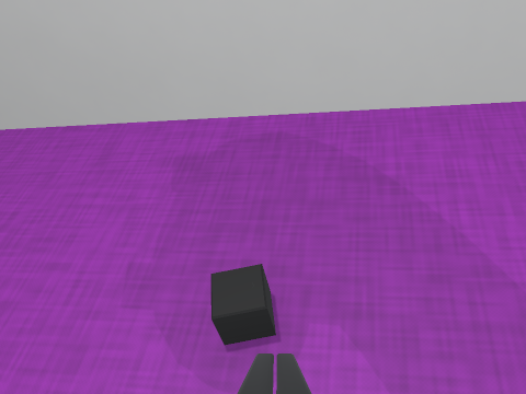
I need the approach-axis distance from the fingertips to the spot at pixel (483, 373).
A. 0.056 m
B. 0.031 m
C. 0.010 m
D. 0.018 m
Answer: A
